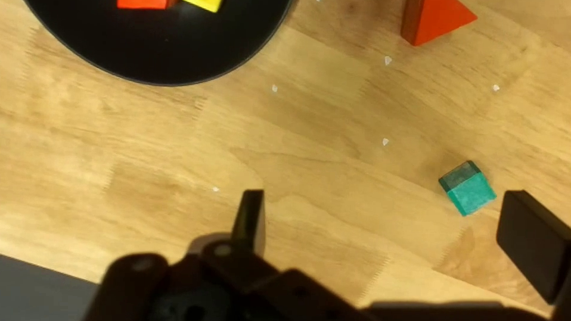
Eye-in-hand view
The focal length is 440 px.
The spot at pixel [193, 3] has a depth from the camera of 31.2 centimetres.
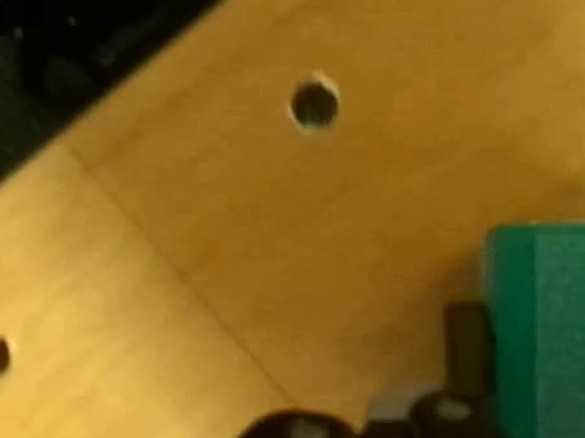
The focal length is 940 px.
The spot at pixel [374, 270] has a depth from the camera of 18.3 centimetres.
